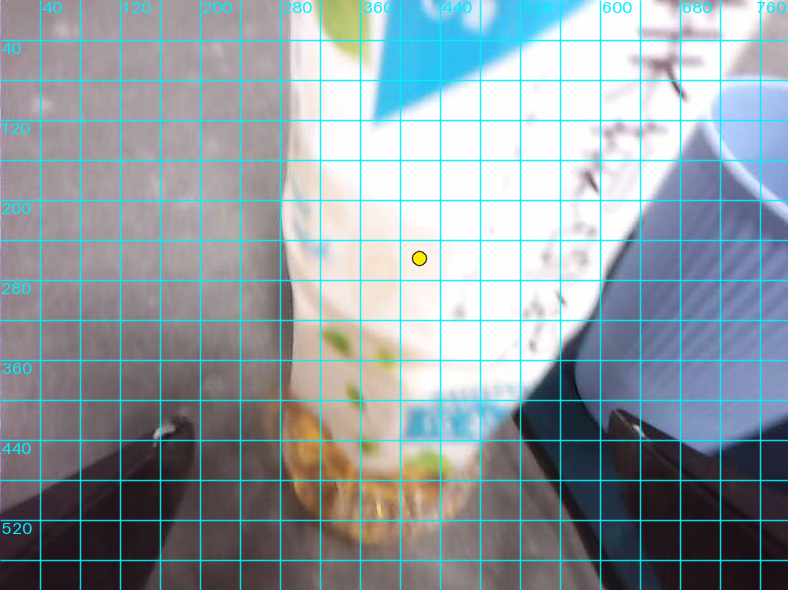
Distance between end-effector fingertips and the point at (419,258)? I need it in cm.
5.7 cm
